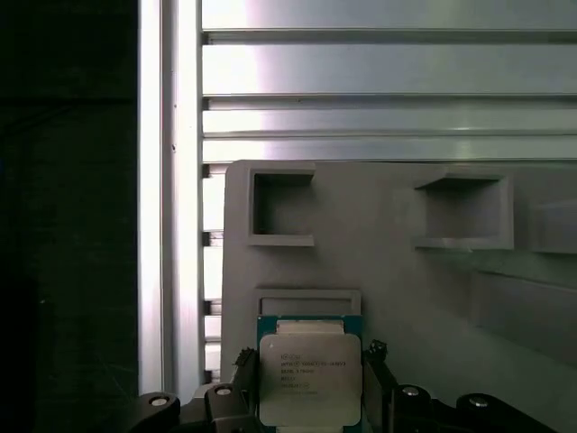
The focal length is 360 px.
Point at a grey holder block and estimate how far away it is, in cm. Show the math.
Position in the image: (467, 203)
Edge pixels: (424, 208), (512, 208)
Size in pixels = 512 - 424 = 88 px
Physical size ~ 4.7 cm
Depth = focal length * physical size / size in pixels = 360 * 4.7 / 88 = 19.2 cm
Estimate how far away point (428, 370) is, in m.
0.202
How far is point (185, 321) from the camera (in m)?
0.207
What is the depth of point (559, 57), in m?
0.215
